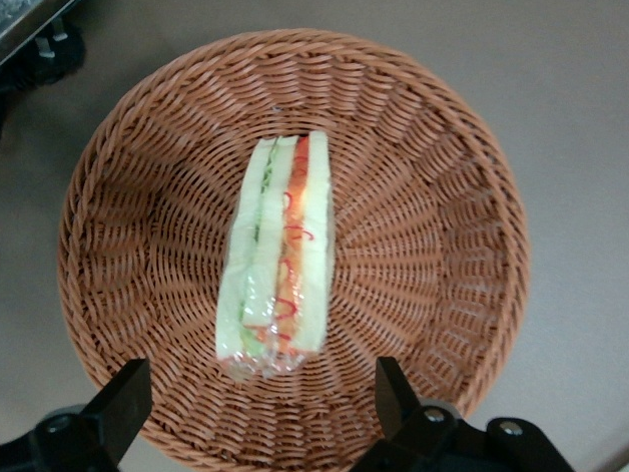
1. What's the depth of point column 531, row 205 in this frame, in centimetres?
29.3
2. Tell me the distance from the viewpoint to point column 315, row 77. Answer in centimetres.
24.4
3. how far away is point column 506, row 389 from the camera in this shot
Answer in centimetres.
30.8
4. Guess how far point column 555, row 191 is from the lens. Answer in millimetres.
291
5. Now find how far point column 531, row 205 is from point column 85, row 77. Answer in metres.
0.343
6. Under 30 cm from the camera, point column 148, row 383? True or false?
true
